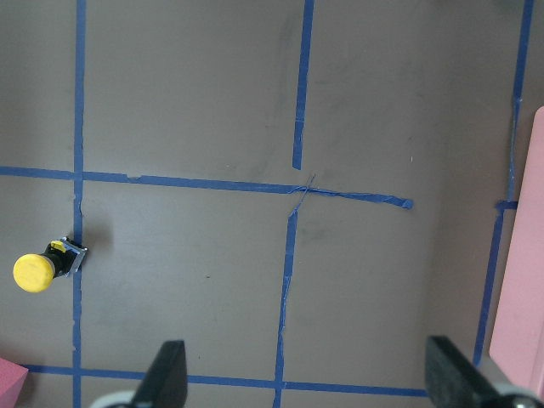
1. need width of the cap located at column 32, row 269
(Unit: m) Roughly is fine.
0.04 m
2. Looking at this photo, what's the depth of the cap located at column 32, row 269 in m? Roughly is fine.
0.38 m
